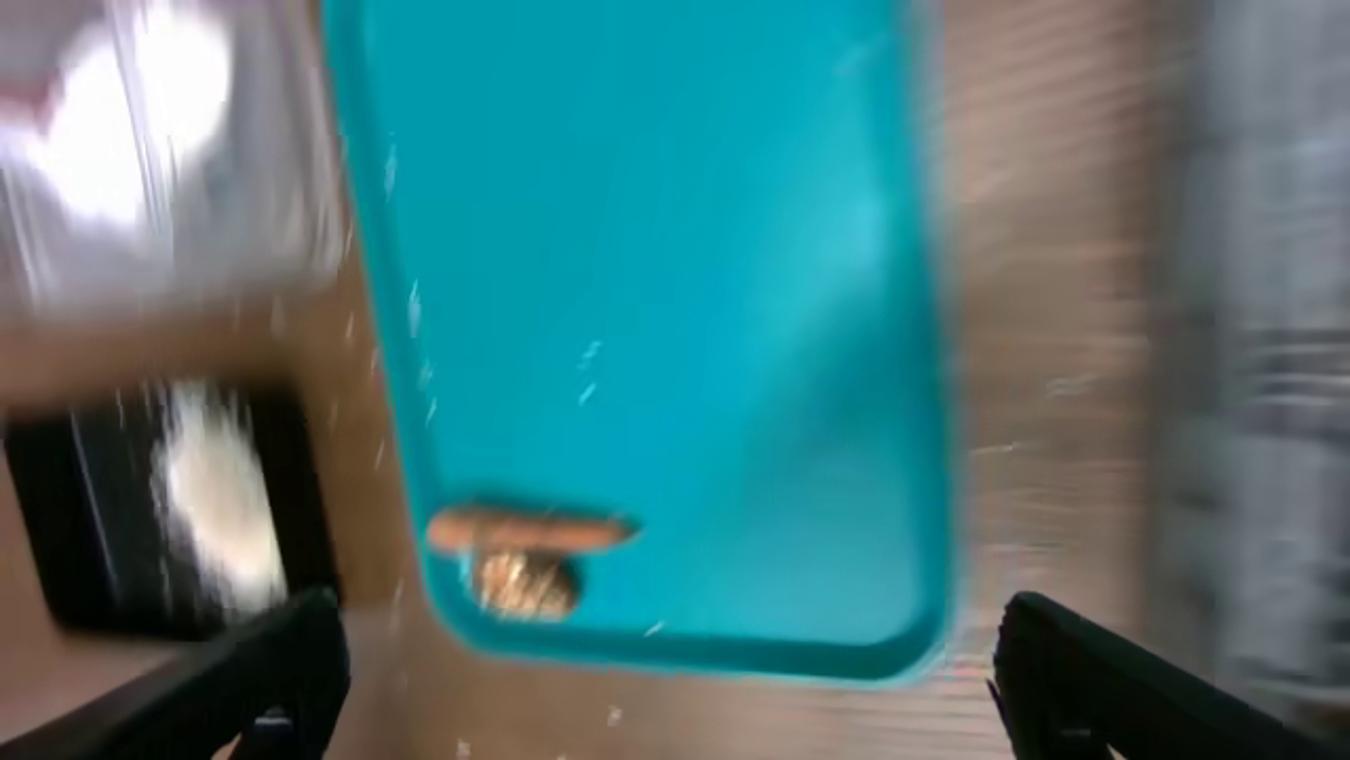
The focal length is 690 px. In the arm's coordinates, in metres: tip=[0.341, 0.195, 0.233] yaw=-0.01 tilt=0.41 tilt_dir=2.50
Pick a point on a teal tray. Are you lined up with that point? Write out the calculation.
Teal tray: at (640, 180)
Where the gripper would land: (846, 361)
Gap right in the picture: about -0.103 m
Gap up in the picture: about 0.084 m
Picture right, in the arm's axes = (cos(yaw), sin(yaw)) = (cos(-0.01), sin(-0.01)) = (1.000, -0.010)
Picture up, in the arm's axes = (-sin(yaw), cos(yaw)) = (0.010, 1.000)
Move = gap right * picture right + gap up * picture up = -0.103 * (1.000, -0.010) + 0.084 * (0.010, 1.000) = (-0.102, 0.085) m
Goal = tip + move = (0.341, 0.195) + (-0.102, 0.085) = (0.239, 0.280) m
Distance to move = sqrt((-0.102)^2 + 0.085^2) = 0.133 m
Lined up (within 0.02 m)? 0.133 >= 0.02, so no
